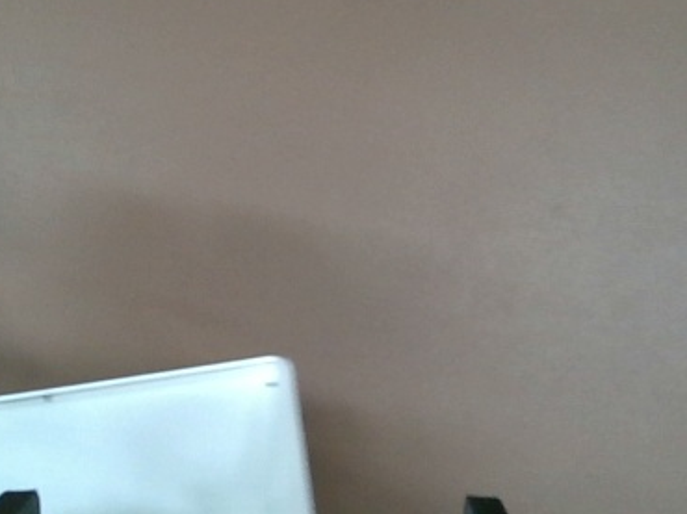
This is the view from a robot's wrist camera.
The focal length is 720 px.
- How far away does pixel column 268, row 409 sit from the point where this was shot? Use centimeters.
= 25.5
- How far away does pixel column 652, row 342 sit from the point where this was shot? Use centimeters.
= 43.5
- How far away does pixel column 383, row 97 sit from the point where this was shot? Use centimeters.
= 47.7
- How far away does pixel column 390, row 375 sit from the point where this was shot? Use centimeters.
= 45.8
- How far away does pixel column 194, row 333 sit from the point where this was shot? Use centimeters.
= 48.3
- How far away does pixel column 617, row 314 sit from the point where this was shot? Use centimeters.
= 44.0
